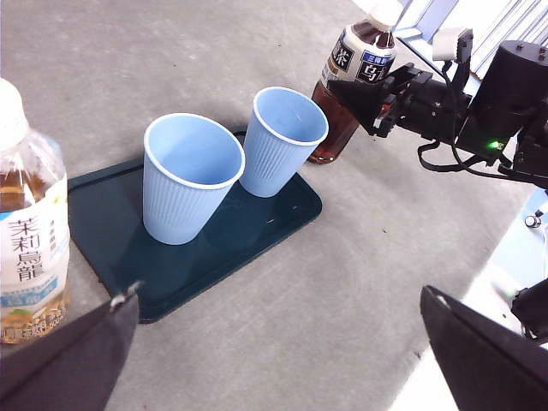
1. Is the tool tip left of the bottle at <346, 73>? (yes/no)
Yes.
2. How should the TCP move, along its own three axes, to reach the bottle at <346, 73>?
Right: 7.3 centimetres, up: 5.8 centimetres, forward: 35.8 centimetres.
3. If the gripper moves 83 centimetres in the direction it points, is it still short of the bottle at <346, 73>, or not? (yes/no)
No.
